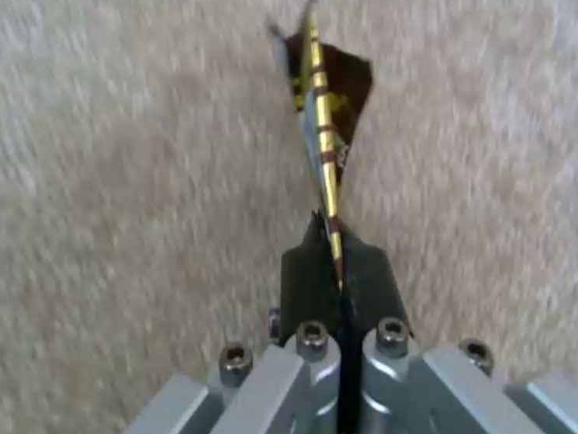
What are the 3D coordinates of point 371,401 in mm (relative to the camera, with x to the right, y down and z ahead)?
(20, 34, 90)

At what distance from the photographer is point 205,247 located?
0.12m

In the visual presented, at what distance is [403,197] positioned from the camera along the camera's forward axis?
140mm

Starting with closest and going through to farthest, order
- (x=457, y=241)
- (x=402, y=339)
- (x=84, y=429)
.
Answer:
(x=402, y=339)
(x=84, y=429)
(x=457, y=241)

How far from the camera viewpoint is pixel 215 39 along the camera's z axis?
0.14 m

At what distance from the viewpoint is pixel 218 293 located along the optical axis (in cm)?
12.3

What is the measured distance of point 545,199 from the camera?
5.85 inches

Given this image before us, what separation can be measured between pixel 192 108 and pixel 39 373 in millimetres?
79

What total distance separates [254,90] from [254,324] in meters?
0.06

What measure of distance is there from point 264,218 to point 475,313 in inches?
3.18

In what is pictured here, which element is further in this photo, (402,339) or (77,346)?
(77,346)

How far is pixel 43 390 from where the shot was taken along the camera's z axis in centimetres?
11.0

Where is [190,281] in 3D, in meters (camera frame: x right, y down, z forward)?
(-0.032, 0.016, 0.122)

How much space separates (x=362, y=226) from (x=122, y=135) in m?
0.09

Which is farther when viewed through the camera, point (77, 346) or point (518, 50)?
point (518, 50)

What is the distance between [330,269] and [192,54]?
0.08 metres

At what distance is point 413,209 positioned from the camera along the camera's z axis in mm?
140

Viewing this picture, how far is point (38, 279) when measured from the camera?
11.6 centimetres

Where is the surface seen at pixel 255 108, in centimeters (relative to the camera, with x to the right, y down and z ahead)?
(-1.2, -2.9, 13.8)

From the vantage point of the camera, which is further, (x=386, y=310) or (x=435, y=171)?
(x=435, y=171)

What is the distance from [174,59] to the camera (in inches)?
5.39

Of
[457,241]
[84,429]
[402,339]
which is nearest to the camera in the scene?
[402,339]

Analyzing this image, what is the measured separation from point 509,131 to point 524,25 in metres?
0.04
